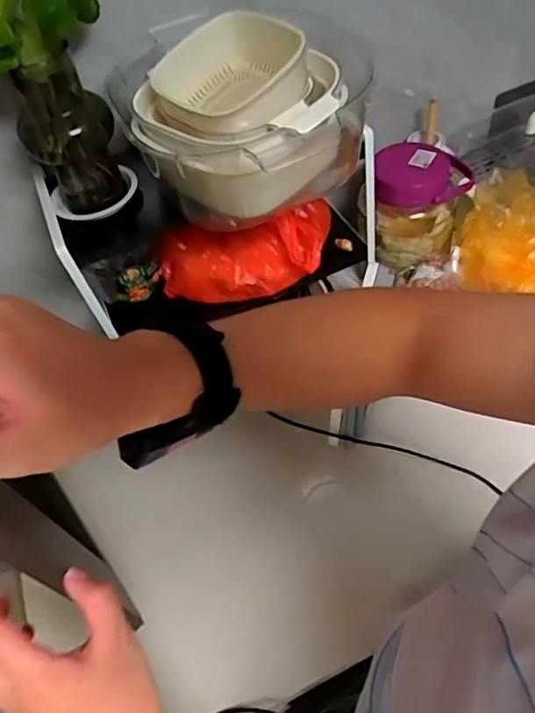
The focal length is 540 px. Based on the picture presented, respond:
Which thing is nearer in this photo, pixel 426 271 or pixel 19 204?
pixel 19 204

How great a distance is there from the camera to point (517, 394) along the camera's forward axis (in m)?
0.370

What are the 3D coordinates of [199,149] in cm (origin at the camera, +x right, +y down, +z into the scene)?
(-6.8, -20.7, 53.7)

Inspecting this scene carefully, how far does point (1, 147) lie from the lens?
699mm

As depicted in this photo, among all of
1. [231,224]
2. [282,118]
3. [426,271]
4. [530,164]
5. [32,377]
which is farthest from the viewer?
[530,164]

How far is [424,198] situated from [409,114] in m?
0.273

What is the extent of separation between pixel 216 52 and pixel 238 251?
0.799 ft

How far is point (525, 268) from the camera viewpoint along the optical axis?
77.8 cm

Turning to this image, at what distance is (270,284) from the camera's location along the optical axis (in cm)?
75.3

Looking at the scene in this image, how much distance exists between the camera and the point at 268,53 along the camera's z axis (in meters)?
0.610

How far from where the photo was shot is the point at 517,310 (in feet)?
1.222

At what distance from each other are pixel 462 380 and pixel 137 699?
30.1cm

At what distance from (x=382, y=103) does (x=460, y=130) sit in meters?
0.177

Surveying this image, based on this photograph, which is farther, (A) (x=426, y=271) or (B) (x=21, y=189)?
(A) (x=426, y=271)

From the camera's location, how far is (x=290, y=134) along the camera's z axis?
52.5 centimetres

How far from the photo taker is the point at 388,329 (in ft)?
1.262

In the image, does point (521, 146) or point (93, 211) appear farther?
point (521, 146)

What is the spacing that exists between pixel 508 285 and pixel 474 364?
17.82 inches

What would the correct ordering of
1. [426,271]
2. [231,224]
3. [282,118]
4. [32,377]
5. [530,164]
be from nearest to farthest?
1. [32,377]
2. [282,118]
3. [231,224]
4. [426,271]
5. [530,164]

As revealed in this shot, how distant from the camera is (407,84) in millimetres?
885

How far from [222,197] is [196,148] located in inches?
2.97

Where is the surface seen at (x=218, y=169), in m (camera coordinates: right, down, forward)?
(-0.049, -0.189, 0.542)

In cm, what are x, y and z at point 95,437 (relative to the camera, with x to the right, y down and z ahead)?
(-8.9, 4.2, 27.8)
